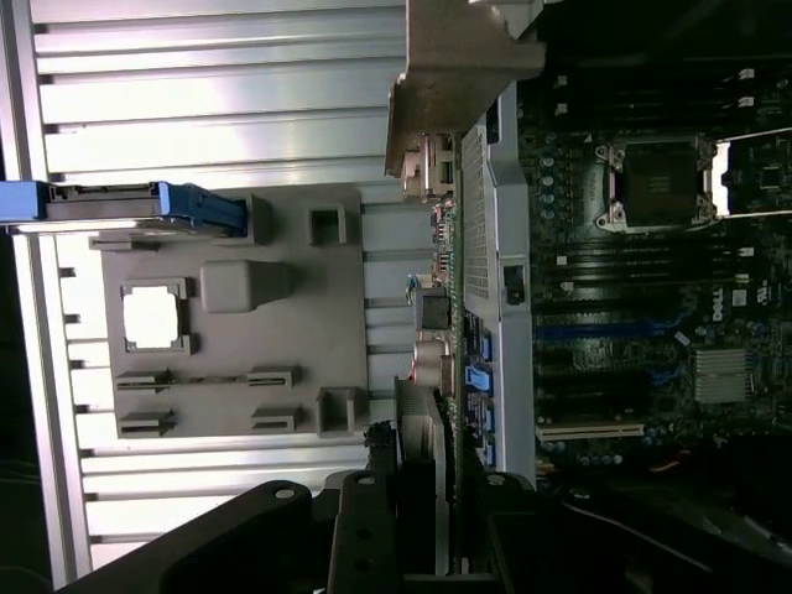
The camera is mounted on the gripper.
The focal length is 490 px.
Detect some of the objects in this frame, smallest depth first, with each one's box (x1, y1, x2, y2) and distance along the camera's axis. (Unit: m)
1. square silver processor: [121, 278, 191, 353], 0.392 m
2. computer motherboard: [519, 62, 792, 474], 0.393 m
3. square silver processor: [694, 349, 751, 405], 0.396 m

